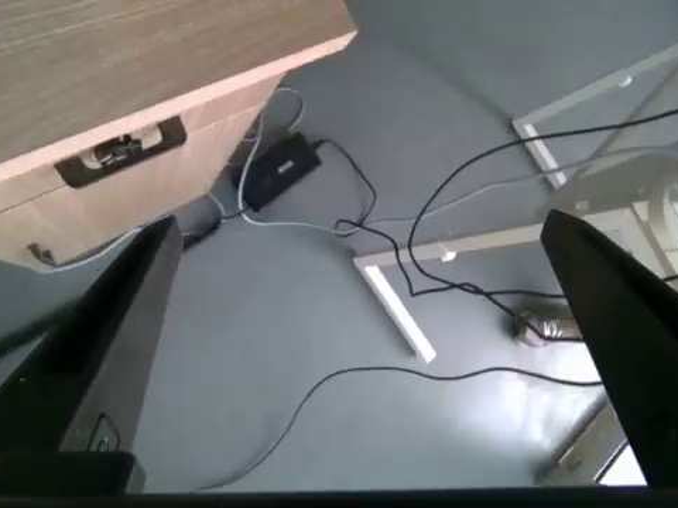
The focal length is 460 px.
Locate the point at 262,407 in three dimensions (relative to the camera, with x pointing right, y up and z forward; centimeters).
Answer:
(-18.2, -35.9, 106.4)

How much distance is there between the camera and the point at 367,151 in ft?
4.12

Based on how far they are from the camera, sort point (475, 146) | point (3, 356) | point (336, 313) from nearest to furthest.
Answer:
point (3, 356) < point (336, 313) < point (475, 146)

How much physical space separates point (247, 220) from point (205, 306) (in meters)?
0.23

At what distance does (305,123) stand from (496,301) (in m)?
0.79

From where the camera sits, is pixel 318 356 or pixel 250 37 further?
pixel 318 356

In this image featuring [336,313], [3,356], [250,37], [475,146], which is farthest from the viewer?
[475,146]

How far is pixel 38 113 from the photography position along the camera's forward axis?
27.3cm

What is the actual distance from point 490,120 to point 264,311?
94.7cm

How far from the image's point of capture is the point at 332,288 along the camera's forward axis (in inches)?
46.40

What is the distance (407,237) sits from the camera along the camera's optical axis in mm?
1285

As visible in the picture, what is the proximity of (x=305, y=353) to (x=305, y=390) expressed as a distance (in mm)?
88

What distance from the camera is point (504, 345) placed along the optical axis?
1417 mm

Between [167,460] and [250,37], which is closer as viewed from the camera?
[250,37]

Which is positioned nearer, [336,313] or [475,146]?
[336,313]

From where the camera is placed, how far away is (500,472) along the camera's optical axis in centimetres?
133.9

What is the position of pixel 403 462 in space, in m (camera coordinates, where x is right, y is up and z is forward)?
(0.167, -0.549, 1.208)

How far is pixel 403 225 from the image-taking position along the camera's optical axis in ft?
4.20

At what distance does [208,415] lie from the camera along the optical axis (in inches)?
39.82

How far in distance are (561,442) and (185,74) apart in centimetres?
156.9

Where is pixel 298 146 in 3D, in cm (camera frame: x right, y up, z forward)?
(-10.0, 26.4, 111.1)

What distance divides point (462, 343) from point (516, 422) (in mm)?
300

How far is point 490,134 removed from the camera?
4.791 ft
